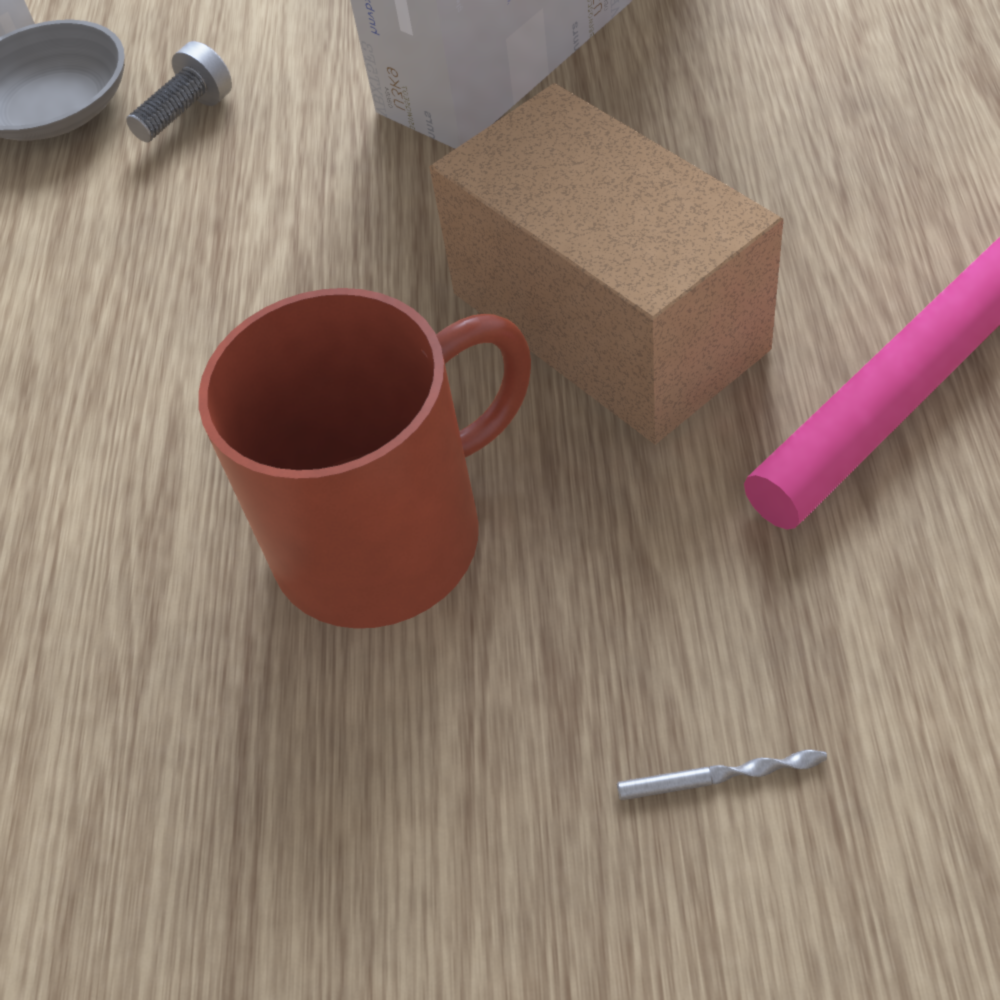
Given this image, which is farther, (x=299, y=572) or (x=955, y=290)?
(x=955, y=290)

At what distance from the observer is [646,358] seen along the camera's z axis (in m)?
0.464

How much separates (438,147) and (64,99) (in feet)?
0.673

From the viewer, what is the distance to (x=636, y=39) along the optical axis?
0.651m

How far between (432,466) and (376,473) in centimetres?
2.6

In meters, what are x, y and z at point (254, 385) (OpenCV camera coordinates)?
(-0.086, -0.040, 0.451)

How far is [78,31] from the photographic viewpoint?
67.7 cm

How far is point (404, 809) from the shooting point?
1.396 feet

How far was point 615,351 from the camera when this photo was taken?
1.571 ft

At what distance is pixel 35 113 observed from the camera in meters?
0.663

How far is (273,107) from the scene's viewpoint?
65.1 cm

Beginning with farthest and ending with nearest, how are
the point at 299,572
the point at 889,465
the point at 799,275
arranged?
the point at 799,275, the point at 889,465, the point at 299,572

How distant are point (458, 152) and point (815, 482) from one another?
0.618ft

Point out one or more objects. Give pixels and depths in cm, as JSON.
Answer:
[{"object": "box", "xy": [610, 257], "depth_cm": 46.3}, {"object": "bolt", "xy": [182, 90], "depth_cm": 63.4}]

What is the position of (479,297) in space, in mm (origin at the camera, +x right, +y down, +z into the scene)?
(-9, -85, 542)

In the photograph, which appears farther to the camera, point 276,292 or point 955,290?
point 276,292

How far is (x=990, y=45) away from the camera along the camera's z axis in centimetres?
61.8

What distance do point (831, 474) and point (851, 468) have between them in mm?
12
